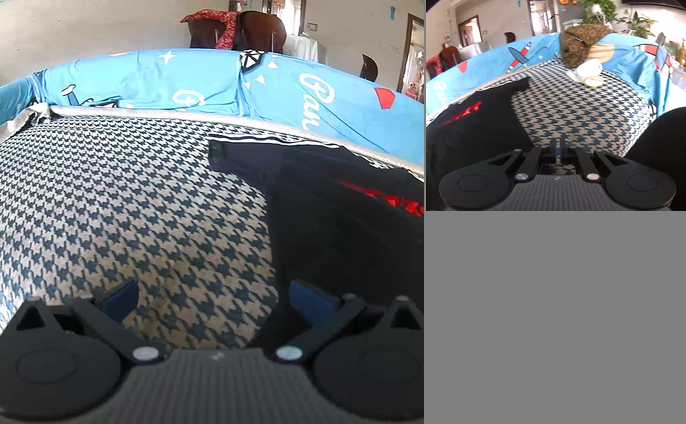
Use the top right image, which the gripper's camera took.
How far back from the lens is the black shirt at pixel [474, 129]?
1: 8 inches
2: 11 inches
2
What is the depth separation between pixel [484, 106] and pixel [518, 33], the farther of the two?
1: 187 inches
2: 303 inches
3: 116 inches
3
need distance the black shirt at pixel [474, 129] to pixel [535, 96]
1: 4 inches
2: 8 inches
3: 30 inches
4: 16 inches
2
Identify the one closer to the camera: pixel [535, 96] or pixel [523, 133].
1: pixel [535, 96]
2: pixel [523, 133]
2
